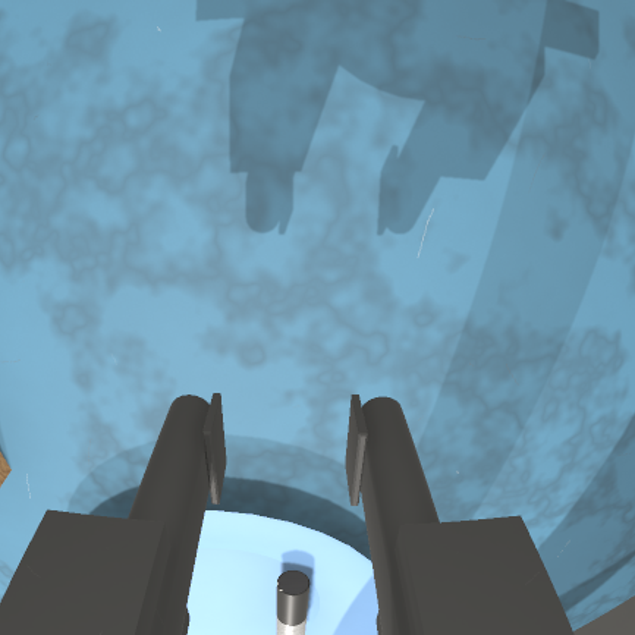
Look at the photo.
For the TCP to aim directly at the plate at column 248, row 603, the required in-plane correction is 26 millimetres to the left and 192 millimetres down.
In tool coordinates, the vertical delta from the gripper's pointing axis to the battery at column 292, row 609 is 166 millimetres down.
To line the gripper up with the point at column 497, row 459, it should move 108 millimetres to the right and 81 millimetres down.
